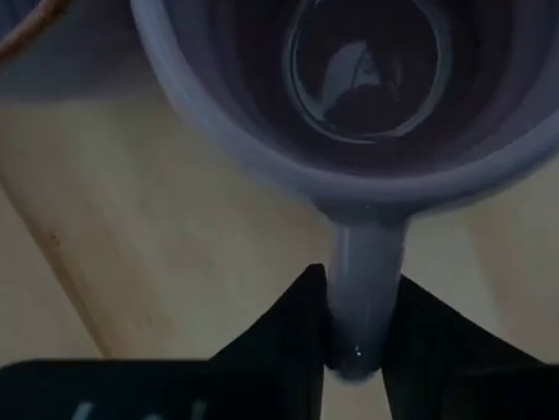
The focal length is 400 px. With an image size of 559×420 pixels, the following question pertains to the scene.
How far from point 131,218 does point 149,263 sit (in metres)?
0.02

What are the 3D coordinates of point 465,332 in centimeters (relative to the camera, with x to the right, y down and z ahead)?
(3.2, 2.1, 6.5)

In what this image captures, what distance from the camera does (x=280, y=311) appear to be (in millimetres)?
77

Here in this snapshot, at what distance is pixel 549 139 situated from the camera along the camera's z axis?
5.9cm

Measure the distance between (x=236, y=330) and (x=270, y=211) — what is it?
0.194 feet

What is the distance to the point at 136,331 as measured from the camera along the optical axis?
0.20 m

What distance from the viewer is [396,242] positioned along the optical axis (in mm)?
77

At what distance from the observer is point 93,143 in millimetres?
183

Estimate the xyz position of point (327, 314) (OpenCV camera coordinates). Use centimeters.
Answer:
(1.0, 2.2, 8.6)

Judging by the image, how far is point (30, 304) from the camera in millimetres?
203

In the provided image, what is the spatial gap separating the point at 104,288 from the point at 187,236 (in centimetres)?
4.9

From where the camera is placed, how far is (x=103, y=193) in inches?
7.35

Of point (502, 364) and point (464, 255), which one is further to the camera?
point (464, 255)

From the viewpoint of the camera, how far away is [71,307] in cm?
20.0

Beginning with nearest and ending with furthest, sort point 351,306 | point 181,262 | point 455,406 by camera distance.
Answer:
1. point 455,406
2. point 351,306
3. point 181,262

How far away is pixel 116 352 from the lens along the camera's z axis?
0.659 ft

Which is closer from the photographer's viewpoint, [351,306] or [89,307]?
[351,306]

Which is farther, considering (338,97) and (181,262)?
(181,262)

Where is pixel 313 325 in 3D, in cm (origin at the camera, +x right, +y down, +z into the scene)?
(0.6, 2.1, 7.1)

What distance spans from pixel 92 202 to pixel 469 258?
0.555ft

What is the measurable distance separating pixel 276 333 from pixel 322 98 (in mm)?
103

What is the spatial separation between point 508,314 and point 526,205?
0.161 ft

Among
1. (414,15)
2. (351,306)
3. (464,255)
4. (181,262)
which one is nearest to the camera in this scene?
(351,306)
